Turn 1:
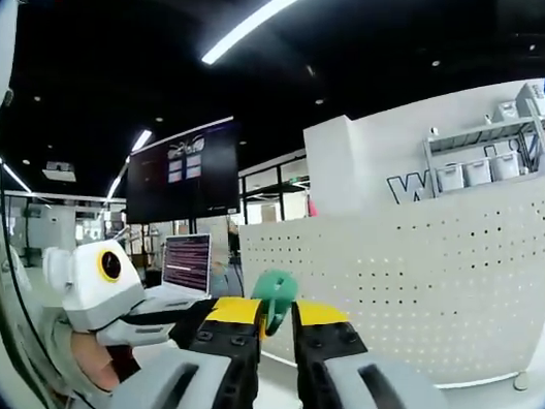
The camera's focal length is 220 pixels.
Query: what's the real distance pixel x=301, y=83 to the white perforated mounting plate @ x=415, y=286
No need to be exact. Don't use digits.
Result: one hundred nine inches
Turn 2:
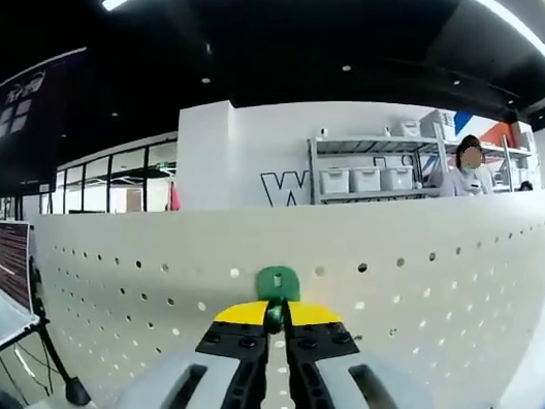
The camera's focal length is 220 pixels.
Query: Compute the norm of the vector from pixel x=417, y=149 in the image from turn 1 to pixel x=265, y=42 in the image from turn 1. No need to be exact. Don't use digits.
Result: eighty-six inches
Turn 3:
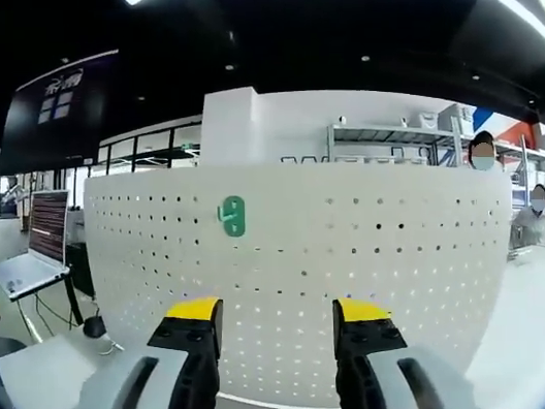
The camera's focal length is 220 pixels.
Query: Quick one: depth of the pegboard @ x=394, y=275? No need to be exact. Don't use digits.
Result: eight inches
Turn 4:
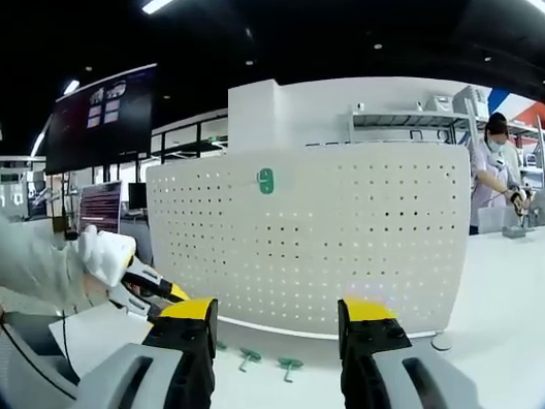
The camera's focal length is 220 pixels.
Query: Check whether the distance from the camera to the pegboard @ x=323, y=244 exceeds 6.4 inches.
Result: yep
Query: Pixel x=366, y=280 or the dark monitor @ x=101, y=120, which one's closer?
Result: pixel x=366, y=280
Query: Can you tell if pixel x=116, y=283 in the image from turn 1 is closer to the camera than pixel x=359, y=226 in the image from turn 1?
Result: yep
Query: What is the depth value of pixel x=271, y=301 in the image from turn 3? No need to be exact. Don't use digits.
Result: nine inches
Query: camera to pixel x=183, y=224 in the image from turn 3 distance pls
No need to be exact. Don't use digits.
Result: ten inches
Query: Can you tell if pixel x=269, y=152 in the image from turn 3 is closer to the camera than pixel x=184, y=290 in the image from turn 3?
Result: nope
